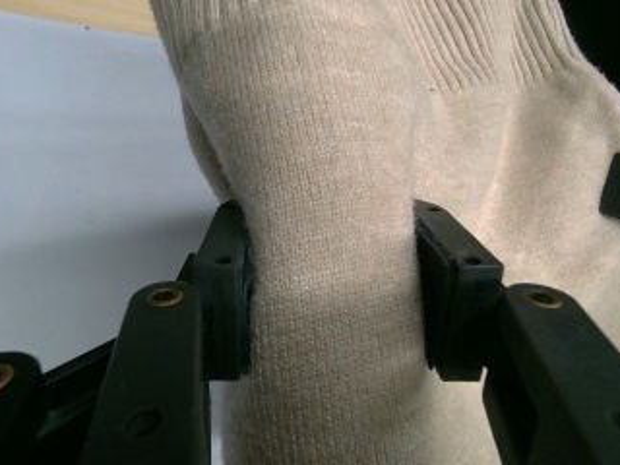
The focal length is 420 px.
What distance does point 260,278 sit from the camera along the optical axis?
88 mm

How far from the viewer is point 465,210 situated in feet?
0.500

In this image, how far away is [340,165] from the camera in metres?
0.088

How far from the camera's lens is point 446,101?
158 mm

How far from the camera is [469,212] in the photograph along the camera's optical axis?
154mm

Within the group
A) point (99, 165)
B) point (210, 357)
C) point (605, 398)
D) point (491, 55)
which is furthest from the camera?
point (99, 165)

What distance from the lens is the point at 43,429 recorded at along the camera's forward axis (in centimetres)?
5.9

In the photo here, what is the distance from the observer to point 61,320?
229 millimetres

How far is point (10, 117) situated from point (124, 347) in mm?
253

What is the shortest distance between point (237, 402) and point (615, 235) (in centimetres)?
17.2

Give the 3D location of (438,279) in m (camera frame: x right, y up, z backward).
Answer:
(0.026, -0.010, -0.086)

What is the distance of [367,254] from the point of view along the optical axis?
8.8 cm

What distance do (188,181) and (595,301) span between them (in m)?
0.253

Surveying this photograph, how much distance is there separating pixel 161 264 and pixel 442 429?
22.2cm

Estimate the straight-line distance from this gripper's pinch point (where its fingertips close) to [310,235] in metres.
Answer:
0.026

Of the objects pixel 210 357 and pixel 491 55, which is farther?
pixel 491 55

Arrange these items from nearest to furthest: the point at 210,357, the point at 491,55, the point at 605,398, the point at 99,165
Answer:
1. the point at 605,398
2. the point at 210,357
3. the point at 491,55
4. the point at 99,165

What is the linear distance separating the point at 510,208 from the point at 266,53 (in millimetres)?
122

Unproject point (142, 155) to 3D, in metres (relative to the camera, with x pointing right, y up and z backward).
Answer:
(-0.117, 0.053, -0.289)

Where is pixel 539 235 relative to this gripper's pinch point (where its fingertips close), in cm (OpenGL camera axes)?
(8.4, 0.1, -5.6)

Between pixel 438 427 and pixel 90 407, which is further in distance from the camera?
pixel 438 427

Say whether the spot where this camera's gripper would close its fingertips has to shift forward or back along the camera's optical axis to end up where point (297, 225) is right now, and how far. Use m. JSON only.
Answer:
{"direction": "back", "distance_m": 0.024}

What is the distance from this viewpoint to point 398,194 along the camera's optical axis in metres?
0.093

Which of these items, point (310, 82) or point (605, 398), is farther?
point (310, 82)

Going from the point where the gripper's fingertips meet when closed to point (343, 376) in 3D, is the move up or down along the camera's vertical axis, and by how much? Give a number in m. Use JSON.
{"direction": "down", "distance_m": 0.027}

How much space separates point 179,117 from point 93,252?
12.4cm

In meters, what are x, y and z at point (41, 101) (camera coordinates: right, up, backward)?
(-0.168, 0.082, -0.258)
